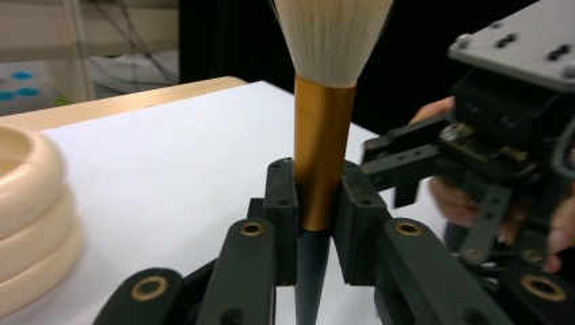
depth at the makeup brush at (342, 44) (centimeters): 6.8
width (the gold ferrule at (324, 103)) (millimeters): 14
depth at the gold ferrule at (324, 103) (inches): 3.0
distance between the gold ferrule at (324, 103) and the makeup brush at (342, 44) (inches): 0.6
